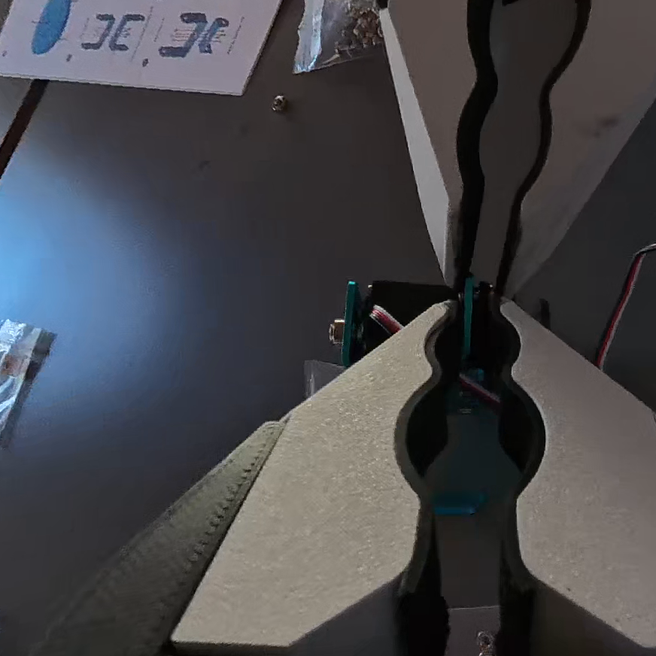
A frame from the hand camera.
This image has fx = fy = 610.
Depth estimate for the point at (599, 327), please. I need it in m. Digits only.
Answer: 0.174
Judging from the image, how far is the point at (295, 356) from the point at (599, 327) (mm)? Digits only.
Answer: 122
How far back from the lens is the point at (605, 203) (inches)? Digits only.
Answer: 7.3
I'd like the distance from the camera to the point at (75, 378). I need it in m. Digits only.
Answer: 0.336
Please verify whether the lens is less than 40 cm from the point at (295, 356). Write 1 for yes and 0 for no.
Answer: 1
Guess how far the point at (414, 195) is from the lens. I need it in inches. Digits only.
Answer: 9.4
